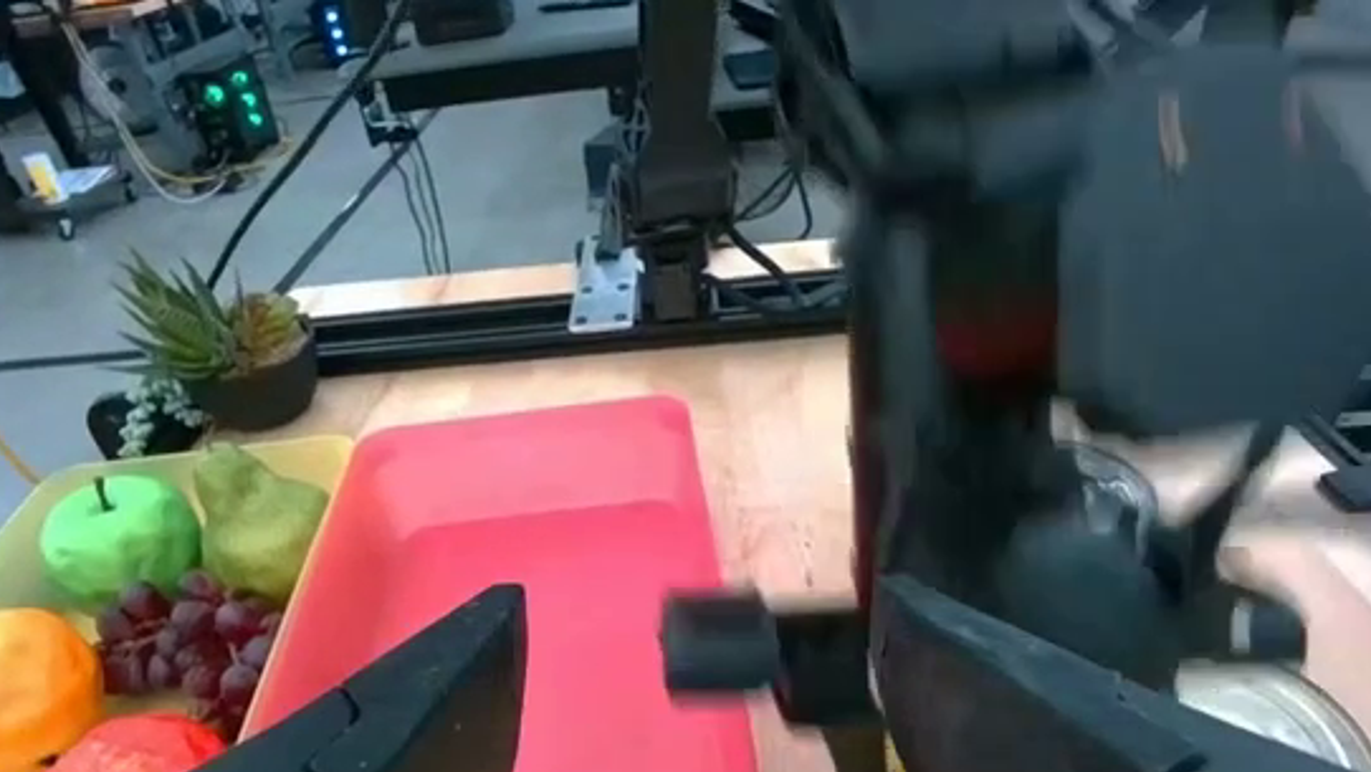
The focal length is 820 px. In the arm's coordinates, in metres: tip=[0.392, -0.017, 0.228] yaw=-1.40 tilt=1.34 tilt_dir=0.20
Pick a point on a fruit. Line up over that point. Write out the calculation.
Fruit: at (1, 687)
Spot straight below the gripper: below the image
Error right in the image ≈ -0.298 m
Error up in the image ≈ 0.156 m
Image right, in the arm's axes = (cos(yaw), sin(yaw)) = (cos(-1.40), sin(-1.40)) = (0.170, -0.985)
Image up, in the arm's axes = (-sin(yaw), cos(yaw)) = (0.985, 0.170)
Move = error right · image right + error up · image up = -0.298 · (0.170, -0.985) + 0.156 · (0.985, 0.170) = (0.103, 0.320) m
New position = tip + move = (0.392, -0.017) + (0.103, 0.320) = (0.495, 0.303) m
Distance to move = √(0.103² + 0.320²) = 0.336 m
Already lined up (within 0.02 m)? 0.336 ≥ 0.02, so no
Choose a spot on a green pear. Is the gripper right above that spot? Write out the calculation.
Green pear: at (261, 507)
Spot straight below the gripper: below the image
Error right in the image ≈ -0.214 m
Error up in the image ≈ 0.257 m
Image right, in the arm's axes = (cos(yaw), sin(yaw)) = (cos(-1.40), sin(-1.40)) = (0.170, -0.985)
Image up, in the arm's axes = (-sin(yaw), cos(yaw)) = (0.985, 0.170)
Move = error right · image right + error up · image up = -0.214 · (0.170, -0.985) + 0.257 · (0.985, 0.170) = (0.217, 0.254) m
New position = tip + move = (0.392, -0.017) + (0.217, 0.254) = (0.609, 0.237) m
Distance to move = √(0.217² + 0.254²) = 0.334 m
Lined up (within 0.02 m)? 0.334 ≥ 0.02, so no
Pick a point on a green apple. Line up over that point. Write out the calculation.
Green apple: at (120, 532)
Spot straight below the gripper: below the image
Error right in the image ≈ -0.288 m
Error up in the image ≈ 0.249 m
Image right, in the arm's axes = (cos(yaw), sin(yaw)) = (cos(-1.40), sin(-1.40)) = (0.170, -0.985)
Image up, in the arm's axes = (-sin(yaw), cos(yaw)) = (0.985, 0.170)
Move = error right · image right + error up · image up = -0.288 · (0.170, -0.985) + 0.249 · (0.985, 0.170) = (0.196, 0.326) m
New position = tip + move = (0.392, -0.017) + (0.196, 0.326) = (0.588, 0.309) m
Distance to move = √(0.196² + 0.326²) = 0.380 m
Already lined up (within 0.02 m)? 0.380 ≥ 0.02, so no
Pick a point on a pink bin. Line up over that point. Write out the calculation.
Pink bin: at (547, 502)
Spot straight below the gripper: below the image
Error right in the image ≈ -0.074 m
Error up in the image ≈ 0.295 m
Image right, in the arm's axes = (cos(yaw), sin(yaw)) = (cos(-1.40), sin(-1.40)) = (0.170, -0.985)
Image up, in the arm's axes = (-sin(yaw), cos(yaw)) = (0.985, 0.170)
Move = error right · image right + error up · image up = -0.074 · (0.170, -0.985) + 0.295 · (0.985, 0.170) = (0.278, 0.123) m
New position = tip + move = (0.392, -0.017) + (0.278, 0.123) = (0.670, 0.106) m
Distance to move = √(0.278² + 0.123²) = 0.304 m
Already lined up (within 0.02 m)? 0.304 ≥ 0.02, so no
